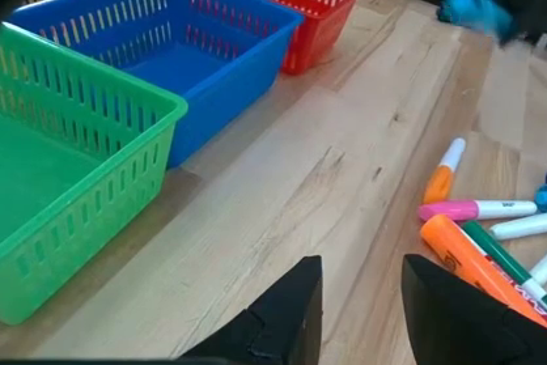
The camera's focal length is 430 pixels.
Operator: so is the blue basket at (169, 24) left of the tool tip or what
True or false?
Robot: True
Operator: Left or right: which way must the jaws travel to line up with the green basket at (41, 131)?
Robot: The green basket at (41, 131)? left.
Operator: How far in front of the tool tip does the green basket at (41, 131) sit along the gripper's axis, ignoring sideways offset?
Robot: About 13.1 cm.
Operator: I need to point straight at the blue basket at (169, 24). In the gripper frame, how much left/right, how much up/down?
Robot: You'd move 13.4 cm left and 7.4 cm up.
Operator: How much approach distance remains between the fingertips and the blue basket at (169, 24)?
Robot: Around 25.8 cm forward.
